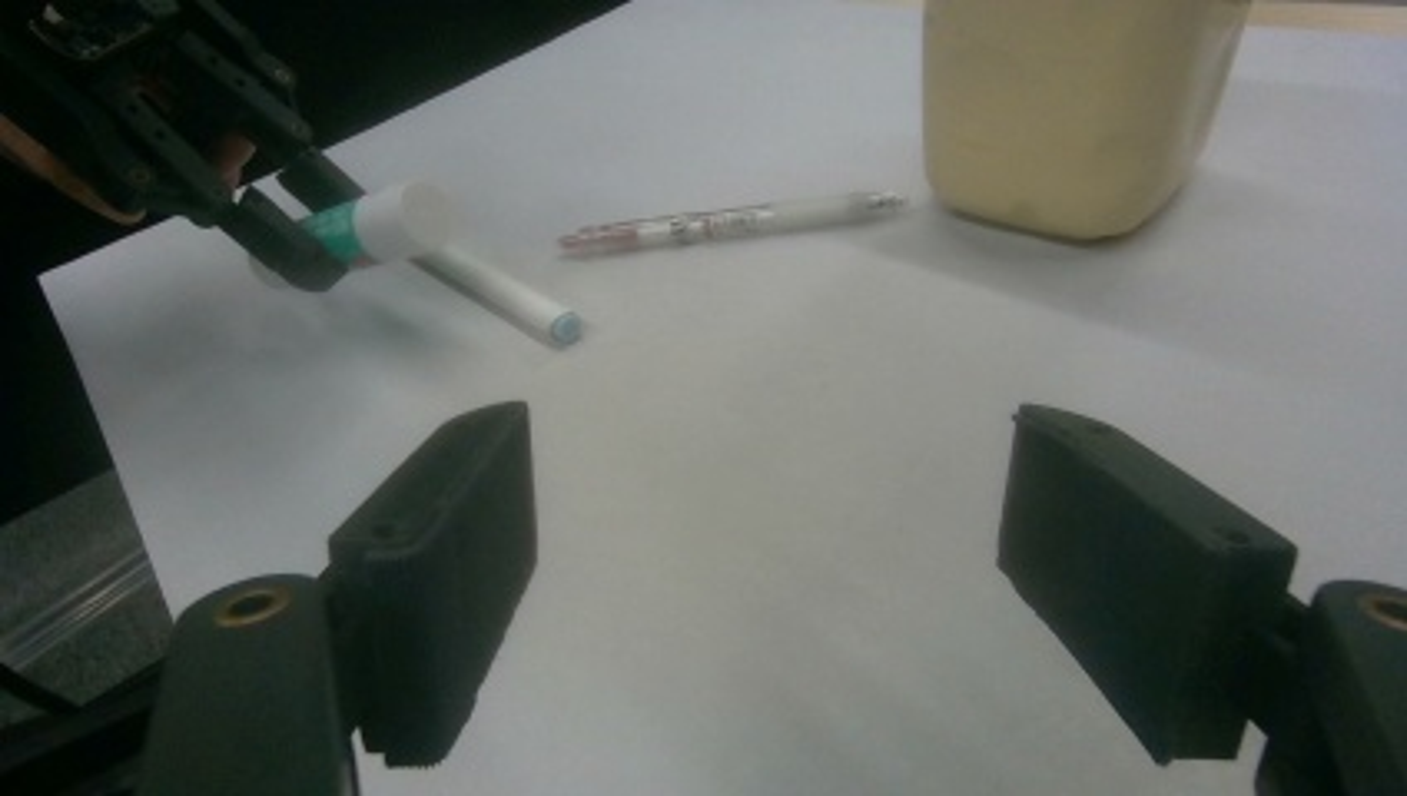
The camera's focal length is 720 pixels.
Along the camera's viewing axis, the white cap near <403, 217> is 25 cm out.
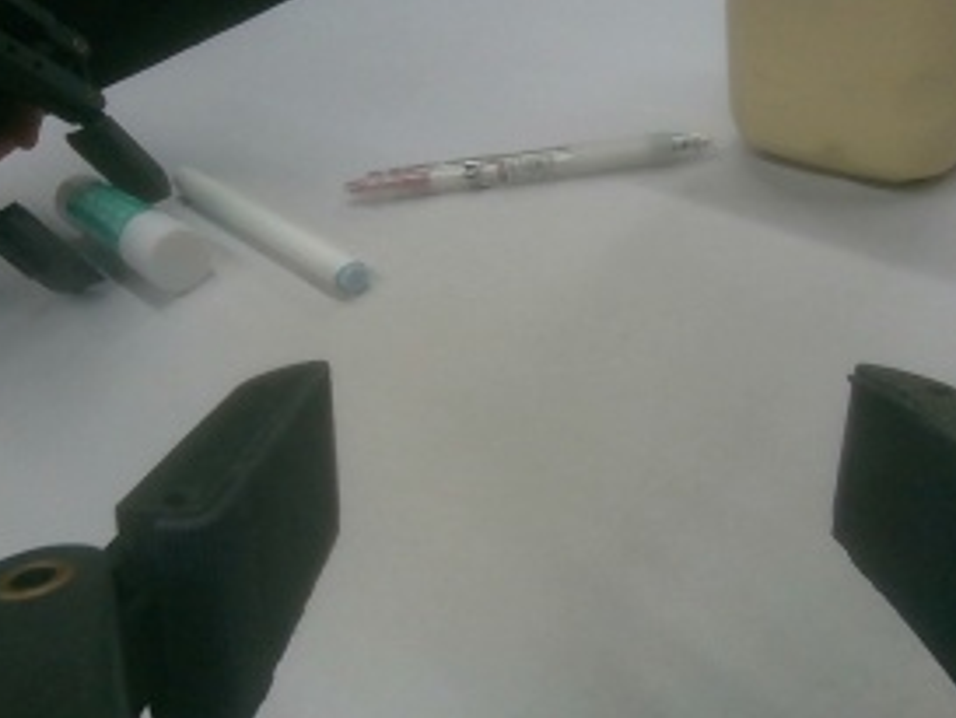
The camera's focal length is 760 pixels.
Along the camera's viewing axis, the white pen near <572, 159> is 30 cm out.
